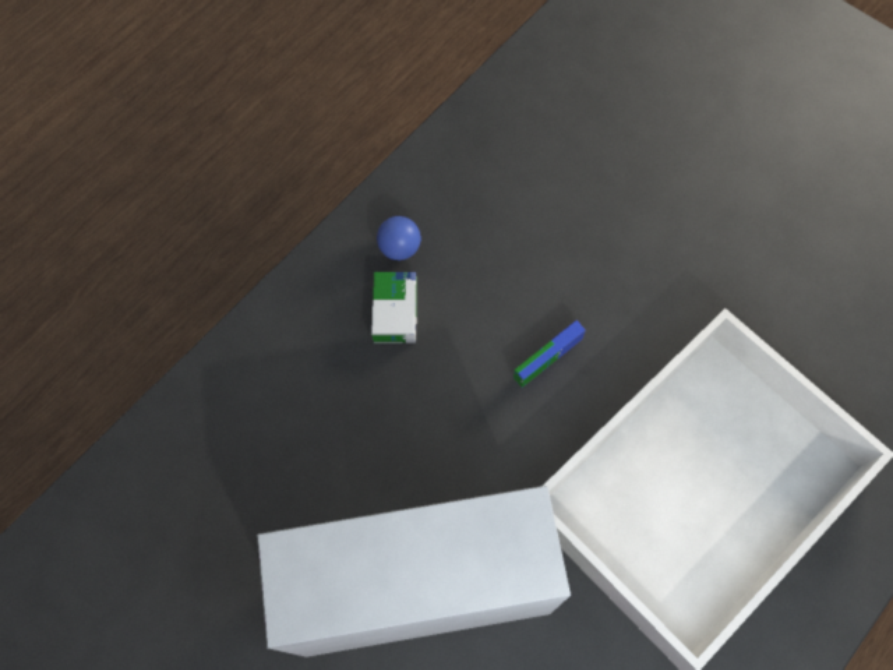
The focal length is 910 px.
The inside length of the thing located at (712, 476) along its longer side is 0.239 m.
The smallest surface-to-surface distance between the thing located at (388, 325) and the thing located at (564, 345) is 0.100 m.
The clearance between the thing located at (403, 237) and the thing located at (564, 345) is 0.156 m.
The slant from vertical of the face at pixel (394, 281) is 90 degrees.
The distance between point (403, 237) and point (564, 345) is 0.185 m.
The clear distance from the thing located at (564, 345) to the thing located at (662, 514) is 0.079 m.
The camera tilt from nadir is 22 degrees.
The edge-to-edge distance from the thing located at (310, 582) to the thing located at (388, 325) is 0.189 m.
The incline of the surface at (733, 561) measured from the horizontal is 0 degrees.
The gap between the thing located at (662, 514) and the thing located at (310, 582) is 0.004 m.
